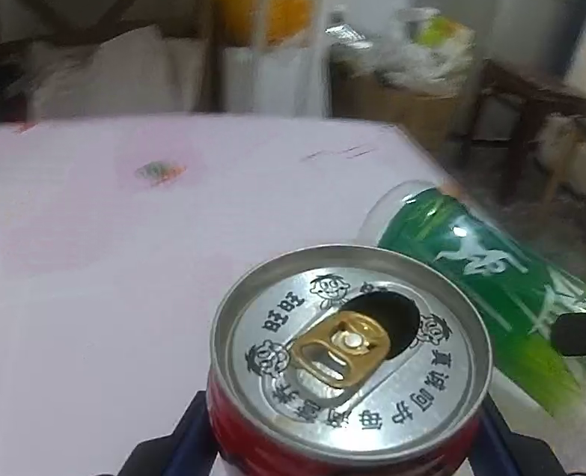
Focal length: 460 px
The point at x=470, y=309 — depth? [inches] roughly 4.0 in
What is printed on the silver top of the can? It has dark Chinese characters and small cartoon faces printed on it.
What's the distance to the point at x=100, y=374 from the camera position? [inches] roughly 9.6 in
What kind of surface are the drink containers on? A pale pinkish tabletop.
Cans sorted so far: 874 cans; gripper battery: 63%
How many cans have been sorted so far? So far, 874 cans have been sorted.
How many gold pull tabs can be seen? Just one.
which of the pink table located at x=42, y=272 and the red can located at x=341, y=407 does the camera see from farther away the pink table
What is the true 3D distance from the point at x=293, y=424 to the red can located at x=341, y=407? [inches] roughly 0.4 in
